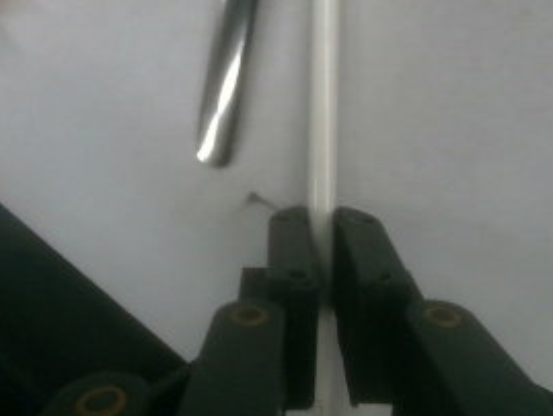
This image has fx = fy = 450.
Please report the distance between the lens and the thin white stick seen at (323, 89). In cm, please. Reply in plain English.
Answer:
I'd say 10.6 centimeters.
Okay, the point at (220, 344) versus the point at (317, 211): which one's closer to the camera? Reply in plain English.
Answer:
Going with the point at (220, 344).
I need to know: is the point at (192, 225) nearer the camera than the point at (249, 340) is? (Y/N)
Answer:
N
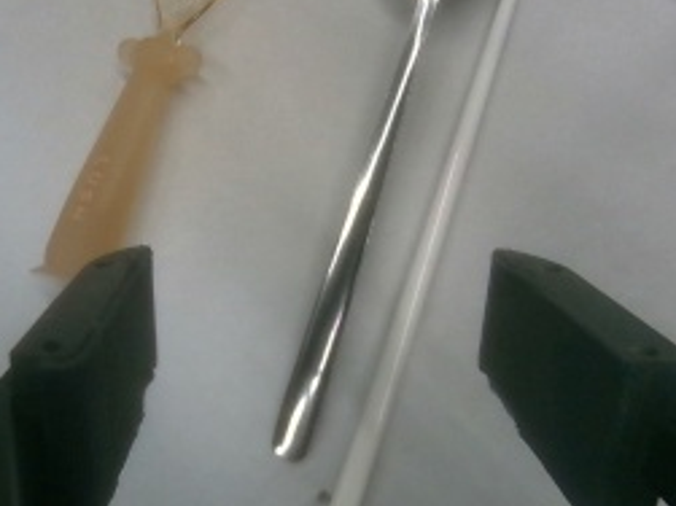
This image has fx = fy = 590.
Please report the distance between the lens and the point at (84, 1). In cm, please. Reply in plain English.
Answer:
I'd say 18.5 centimeters.
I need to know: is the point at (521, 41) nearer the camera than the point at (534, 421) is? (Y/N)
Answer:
N
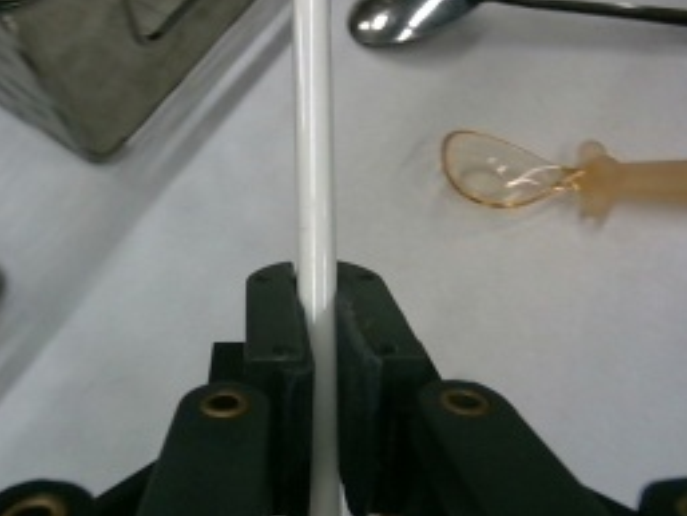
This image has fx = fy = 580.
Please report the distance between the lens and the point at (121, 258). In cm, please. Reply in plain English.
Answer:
I'd say 19.3 centimeters.
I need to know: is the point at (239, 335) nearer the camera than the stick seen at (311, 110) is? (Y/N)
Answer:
N
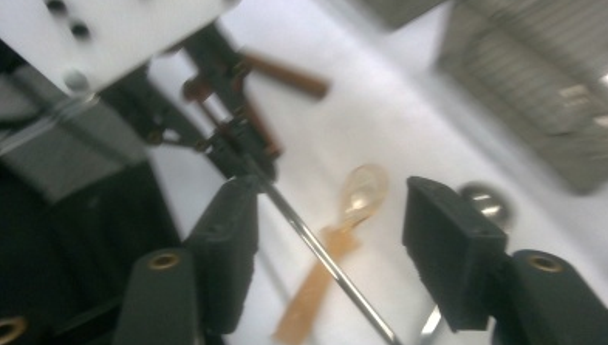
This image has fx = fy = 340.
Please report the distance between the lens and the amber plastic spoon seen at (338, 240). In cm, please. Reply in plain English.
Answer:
I'd say 22.1 centimeters.
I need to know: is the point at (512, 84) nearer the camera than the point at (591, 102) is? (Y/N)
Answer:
N
